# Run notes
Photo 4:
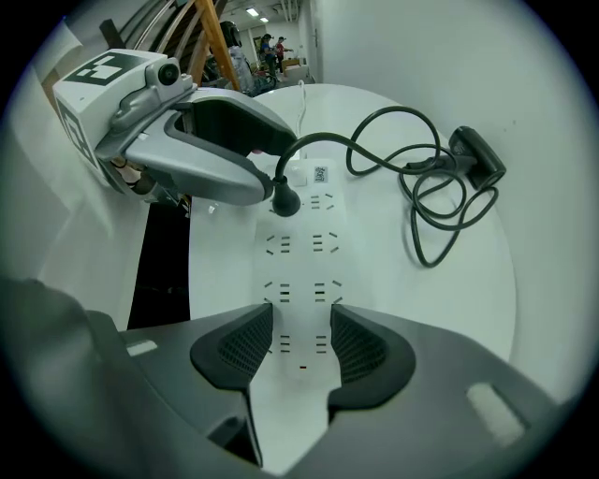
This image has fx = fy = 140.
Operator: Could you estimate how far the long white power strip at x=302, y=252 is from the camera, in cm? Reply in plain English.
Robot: The camera is separated from the long white power strip at x=302, y=252 by 12.2 cm.
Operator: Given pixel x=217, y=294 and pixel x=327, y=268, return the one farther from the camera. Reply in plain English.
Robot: Out of pixel x=217, y=294 and pixel x=327, y=268, the one further from the camera is pixel x=217, y=294.
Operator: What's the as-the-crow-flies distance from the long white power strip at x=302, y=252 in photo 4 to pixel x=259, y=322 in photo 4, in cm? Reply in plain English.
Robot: The vector from the long white power strip at x=302, y=252 in photo 4 to pixel x=259, y=322 in photo 4 has a length of 6.5 cm.
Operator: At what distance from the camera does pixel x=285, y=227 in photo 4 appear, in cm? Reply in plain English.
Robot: Looking through the camera, pixel x=285, y=227 in photo 4 is about 13.1 cm away.
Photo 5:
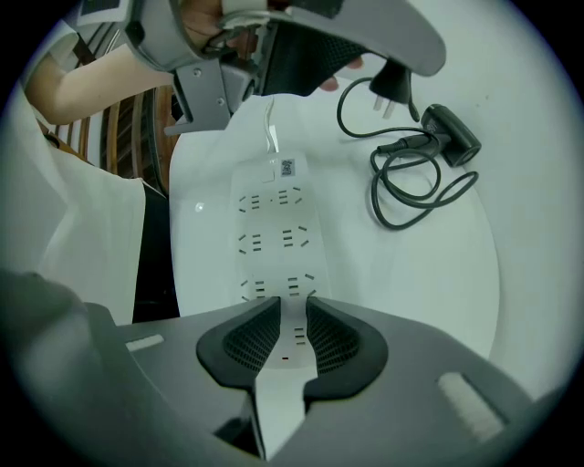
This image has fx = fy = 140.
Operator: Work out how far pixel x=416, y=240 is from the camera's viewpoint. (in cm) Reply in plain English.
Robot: The range from the camera to pixel x=416, y=240 is 13.2 cm.
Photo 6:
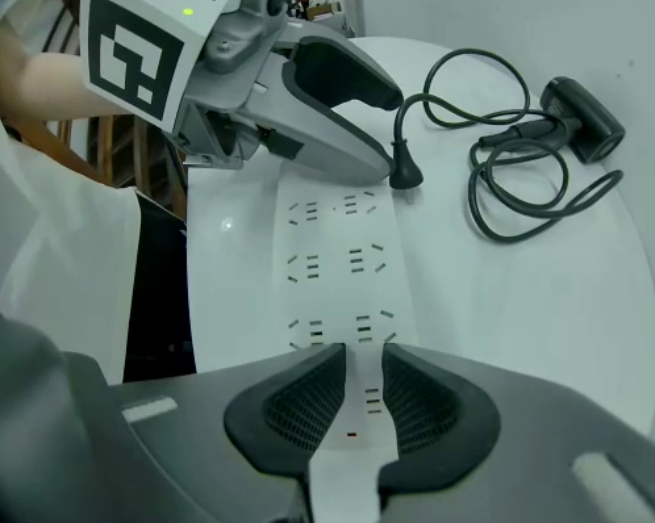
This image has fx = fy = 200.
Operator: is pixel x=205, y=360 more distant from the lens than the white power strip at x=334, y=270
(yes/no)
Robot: Yes.
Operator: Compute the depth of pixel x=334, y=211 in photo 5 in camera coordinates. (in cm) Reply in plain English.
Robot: The image puts pixel x=334, y=211 in photo 5 at a depth of 15.3 cm.
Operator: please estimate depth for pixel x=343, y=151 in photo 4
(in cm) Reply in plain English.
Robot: The z-distance from the camera to pixel x=343, y=151 in photo 4 is 19.5 cm.
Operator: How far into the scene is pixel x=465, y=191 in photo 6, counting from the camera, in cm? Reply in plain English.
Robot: Pixel x=465, y=191 in photo 6 lies at roughly 14.2 cm from the camera.
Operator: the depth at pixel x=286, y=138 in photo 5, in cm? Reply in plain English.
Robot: The camera's distance to pixel x=286, y=138 in photo 5 comes out to 19.6 cm.
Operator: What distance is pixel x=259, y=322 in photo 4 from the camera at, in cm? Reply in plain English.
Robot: From the lens, pixel x=259, y=322 in photo 4 is about 8.4 cm away.
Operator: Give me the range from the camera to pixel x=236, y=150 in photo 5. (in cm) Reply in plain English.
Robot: The estimated depth of pixel x=236, y=150 in photo 5 from the camera is 19.9 cm.
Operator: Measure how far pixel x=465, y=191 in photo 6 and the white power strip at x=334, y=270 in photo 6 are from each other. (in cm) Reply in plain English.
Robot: The estimated distance from the white power strip at x=334, y=270 in photo 6 to pixel x=465, y=191 in photo 6 is 13.6 cm.
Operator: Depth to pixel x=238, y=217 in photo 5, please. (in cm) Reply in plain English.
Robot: The camera depth at pixel x=238, y=217 in photo 5 is 13.1 cm.
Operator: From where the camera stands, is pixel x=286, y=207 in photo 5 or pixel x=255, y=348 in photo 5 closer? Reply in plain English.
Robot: Pixel x=286, y=207 in photo 5 and pixel x=255, y=348 in photo 5 differ in depth, and the closer of them is pixel x=255, y=348 in photo 5.
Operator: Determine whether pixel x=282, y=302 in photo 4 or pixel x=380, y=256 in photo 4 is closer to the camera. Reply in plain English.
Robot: Between pixel x=282, y=302 in photo 4 and pixel x=380, y=256 in photo 4, the lens is nearest to pixel x=282, y=302 in photo 4.
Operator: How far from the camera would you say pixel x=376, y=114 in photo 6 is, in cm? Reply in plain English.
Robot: Pixel x=376, y=114 in photo 6 has a depth from the camera of 19.6 cm.
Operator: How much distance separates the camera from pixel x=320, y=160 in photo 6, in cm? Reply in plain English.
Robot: The z-distance from the camera to pixel x=320, y=160 in photo 6 is 11.0 cm.
